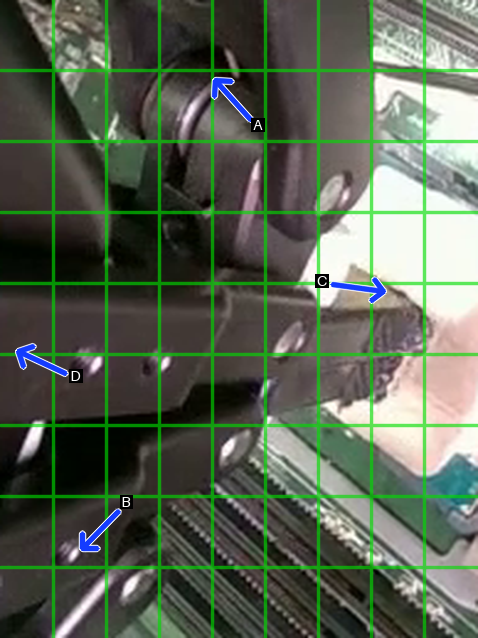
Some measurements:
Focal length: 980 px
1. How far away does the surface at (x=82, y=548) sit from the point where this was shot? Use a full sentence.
The distance from the camera to the surface at (x=82, y=548) is 0.100 meters.
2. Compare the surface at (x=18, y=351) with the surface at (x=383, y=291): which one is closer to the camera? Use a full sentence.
In the depth comparison of the surface at (x=18, y=351) and the surface at (x=383, y=291), the closer one is the surface at (x=18, y=351).
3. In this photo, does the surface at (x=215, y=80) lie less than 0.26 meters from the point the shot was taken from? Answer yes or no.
yes
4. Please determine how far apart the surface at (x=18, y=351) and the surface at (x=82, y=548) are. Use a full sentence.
The Euclidean distance from the surface at (x=18, y=351) to the surface at (x=82, y=548) measures 0.033 meters.
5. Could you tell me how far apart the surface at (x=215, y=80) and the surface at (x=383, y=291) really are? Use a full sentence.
Measured point to point, the surface at (x=215, y=80) and the surface at (x=383, y=291) are 0.061 meters apart.
